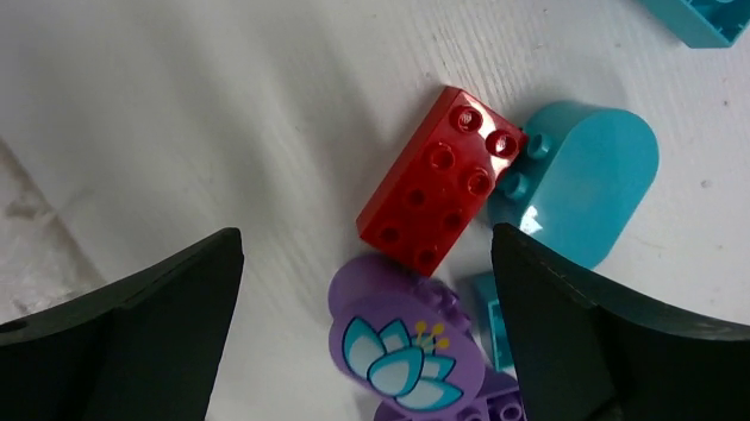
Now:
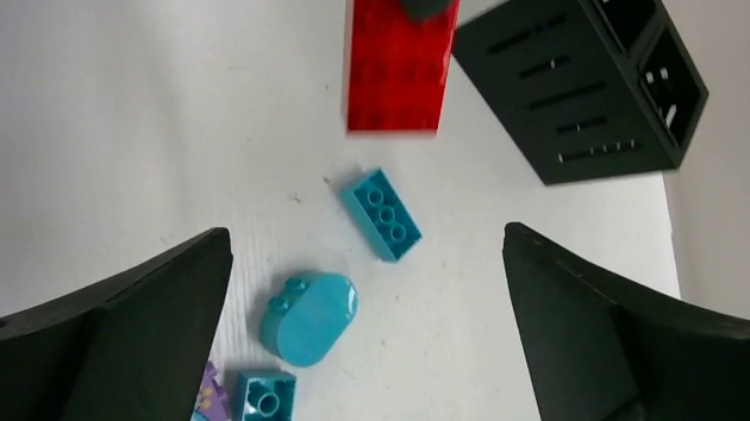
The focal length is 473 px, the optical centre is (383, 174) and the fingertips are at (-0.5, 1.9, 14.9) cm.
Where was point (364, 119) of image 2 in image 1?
out of view
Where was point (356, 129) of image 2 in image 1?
out of view
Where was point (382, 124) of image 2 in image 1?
out of view
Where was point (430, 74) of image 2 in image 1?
out of view
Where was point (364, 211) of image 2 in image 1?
out of view
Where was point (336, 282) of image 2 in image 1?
[605, 126]
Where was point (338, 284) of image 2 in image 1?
[610, 129]
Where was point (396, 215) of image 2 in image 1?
out of view
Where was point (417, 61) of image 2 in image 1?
out of view
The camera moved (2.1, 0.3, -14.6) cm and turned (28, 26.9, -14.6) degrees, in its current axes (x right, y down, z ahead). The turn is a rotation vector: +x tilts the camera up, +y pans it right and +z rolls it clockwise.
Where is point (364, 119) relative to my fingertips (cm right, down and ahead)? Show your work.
Match in image 1: out of view, so can't triangulate
Depth ≈ 14.8 cm
Right of the camera = (x - centre x) · depth / focal length = (364 - 383) · 14.8 / 473 = -0.6 cm
Down from the camera = (y - centre y) · depth / focal length = (119 - 174) · 14.8 / 473 = -1.7 cm
From the fingertips = (right, down, depth) - fingertips = (-0.6, -1.7, 14.8) - (-0.5, 1.9, 14.9) = (-0.1, -3.6, -0.1) cm
Between the fingers? no
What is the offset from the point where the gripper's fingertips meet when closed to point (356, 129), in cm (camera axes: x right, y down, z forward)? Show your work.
Match in image 1: out of view, so can't triangulate
Depth ≈ 14.9 cm
Right of the camera = (x - centre x) · depth / focal length = (356 - 383) · 14.9 / 473 = -0.9 cm
Down from the camera = (y - centre y) · depth / focal length = (129 - 174) · 14.9 / 473 = -1.4 cm
From the fingertips = (right, down, depth) - fingertips = (-0.9, -1.4, 14.9) - (-0.5, 1.9, 14.9) = (-0.4, -3.3, 0.0) cm
Between the fingers? no
